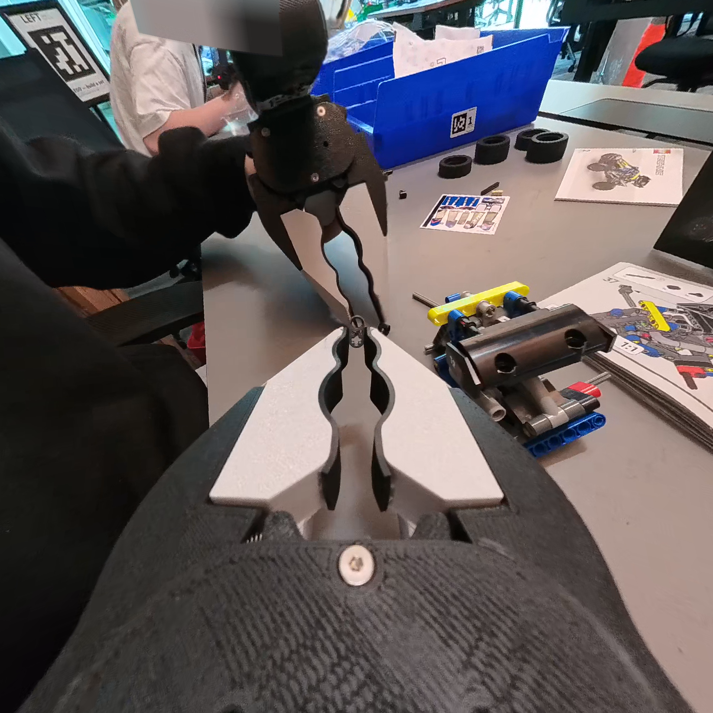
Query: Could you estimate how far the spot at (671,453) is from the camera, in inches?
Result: Maybe 6.0 in.
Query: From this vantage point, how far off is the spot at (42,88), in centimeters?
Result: Around 105.5 cm.
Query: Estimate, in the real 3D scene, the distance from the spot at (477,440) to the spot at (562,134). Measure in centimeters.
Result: It comes to 48.6 cm.
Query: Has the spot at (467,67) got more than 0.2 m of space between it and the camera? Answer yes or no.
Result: Yes
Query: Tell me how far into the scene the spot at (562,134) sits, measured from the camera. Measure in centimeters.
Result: It's 37.9 cm away.
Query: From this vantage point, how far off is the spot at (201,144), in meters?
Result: 0.271 m or so.
